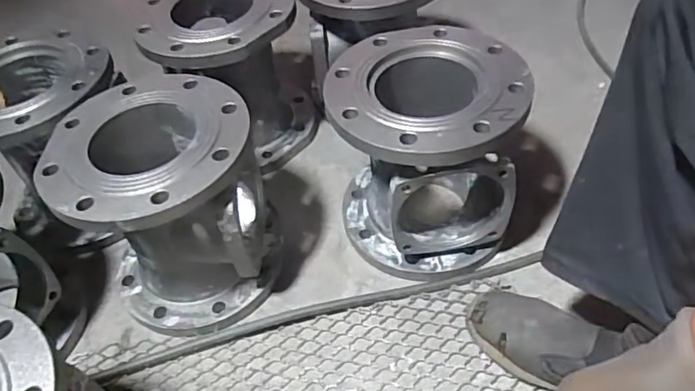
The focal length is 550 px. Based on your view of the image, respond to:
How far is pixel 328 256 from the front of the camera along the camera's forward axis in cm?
81.4

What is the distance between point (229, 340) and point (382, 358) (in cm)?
20.4

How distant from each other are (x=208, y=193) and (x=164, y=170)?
0.175 feet

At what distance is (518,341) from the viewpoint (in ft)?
2.03

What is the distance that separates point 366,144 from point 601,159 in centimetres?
23.8

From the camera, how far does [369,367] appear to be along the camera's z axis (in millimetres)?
683

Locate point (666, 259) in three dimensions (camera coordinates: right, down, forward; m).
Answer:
(0.281, 0.057, 0.483)

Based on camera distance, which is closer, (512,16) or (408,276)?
(408,276)

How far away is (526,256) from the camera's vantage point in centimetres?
76.4

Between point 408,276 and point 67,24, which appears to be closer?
point 408,276

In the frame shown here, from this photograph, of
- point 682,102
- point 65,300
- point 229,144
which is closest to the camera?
point 682,102

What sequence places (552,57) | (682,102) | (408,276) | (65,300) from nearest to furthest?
(682,102) → (408,276) → (65,300) → (552,57)

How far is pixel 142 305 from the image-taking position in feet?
2.44

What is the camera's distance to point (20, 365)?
450 mm

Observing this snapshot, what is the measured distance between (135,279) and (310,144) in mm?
367

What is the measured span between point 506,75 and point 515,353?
326 millimetres

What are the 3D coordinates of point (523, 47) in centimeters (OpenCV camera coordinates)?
(36.7, -30.9, 114.4)

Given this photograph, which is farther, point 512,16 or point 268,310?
point 512,16

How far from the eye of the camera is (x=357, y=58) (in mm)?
710

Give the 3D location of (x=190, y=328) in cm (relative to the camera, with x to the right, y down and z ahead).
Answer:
(-20.8, 17.7, 72.8)

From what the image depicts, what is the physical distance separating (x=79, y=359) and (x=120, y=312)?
0.08 metres

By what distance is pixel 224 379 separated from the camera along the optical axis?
0.69m

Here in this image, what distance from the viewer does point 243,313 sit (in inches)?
29.21
